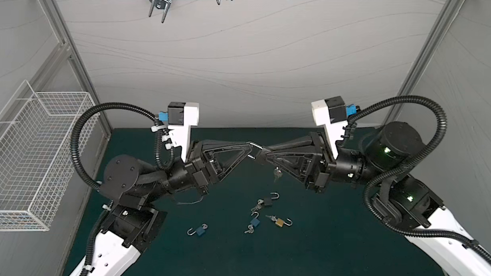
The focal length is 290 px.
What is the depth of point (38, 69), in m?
0.837
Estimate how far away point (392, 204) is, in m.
0.448
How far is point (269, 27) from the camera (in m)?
0.920
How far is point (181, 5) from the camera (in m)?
0.874
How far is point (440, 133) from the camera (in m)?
0.355
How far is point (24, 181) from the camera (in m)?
0.687
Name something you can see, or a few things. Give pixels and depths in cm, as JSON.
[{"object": "small blue padlock", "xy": [191, 231], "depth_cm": 93.9}]
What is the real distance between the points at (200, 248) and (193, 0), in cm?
76.1
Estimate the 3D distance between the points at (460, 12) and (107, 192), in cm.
108.7
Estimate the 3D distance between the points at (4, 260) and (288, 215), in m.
0.790
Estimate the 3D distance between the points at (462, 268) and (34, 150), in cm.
91.4
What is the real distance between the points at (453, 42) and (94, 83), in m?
1.217
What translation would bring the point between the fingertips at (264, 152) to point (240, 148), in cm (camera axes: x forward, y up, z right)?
-1.4, 0.7, -4.2
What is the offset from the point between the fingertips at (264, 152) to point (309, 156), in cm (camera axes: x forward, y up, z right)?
-3.3, -0.6, 6.8
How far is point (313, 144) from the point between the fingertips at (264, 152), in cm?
8.2
